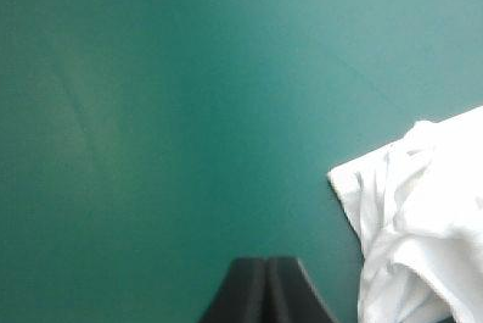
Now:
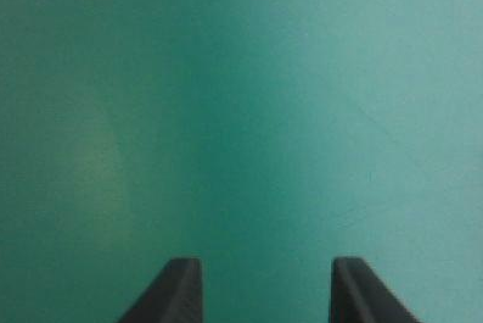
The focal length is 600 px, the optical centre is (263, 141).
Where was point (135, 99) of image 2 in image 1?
[95, 70]
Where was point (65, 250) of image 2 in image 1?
[33, 245]
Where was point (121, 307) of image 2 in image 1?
[99, 303]
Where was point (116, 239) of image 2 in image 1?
[88, 229]
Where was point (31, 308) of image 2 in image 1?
[2, 311]
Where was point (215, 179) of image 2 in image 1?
[191, 155]
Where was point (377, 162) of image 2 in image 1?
[367, 123]
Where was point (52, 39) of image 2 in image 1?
out of view
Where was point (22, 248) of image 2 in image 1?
out of view
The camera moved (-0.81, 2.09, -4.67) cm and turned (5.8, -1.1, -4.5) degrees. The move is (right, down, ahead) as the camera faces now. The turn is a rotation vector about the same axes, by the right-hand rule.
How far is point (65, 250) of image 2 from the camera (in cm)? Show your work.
Match in image 1: (33, 245)
Lens distortion: small
Without the rotation = (33, 245) rotated by (-5.8, 1.1, 4.5) degrees = (31, 289)
Disparity in y = 289 - 250 = 39 px
Pixels from centre = 289 - 141 = 148 px
Depth = (focal length * move down - pixels from centre * move ahead) / disparity = (600 * 2.09 - 148 * (-4.67)) / 39 = (1254 - (-691.16)) / 39 = 1945.16 / 39 = 49.9 cm
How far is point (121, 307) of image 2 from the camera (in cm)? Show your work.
Match in image 1: (99, 303)
Lens distortion: small
Without the rotation = (99, 303) rotated by (-5.8, 1.1, 4.5) degrees = (91, 356)
Disparity in y = 356 - 307 = 49 px
Pixels from centre = 356 - 141 = 215 px
Depth = (focal length * move down - pixels from centre * move ahead) / disparity = (600 * 2.09 - 215 * (-4.67)) / 49 = (1254 - (-1004.05)) / 49 = 2258.05 / 49 = 46.1 cm
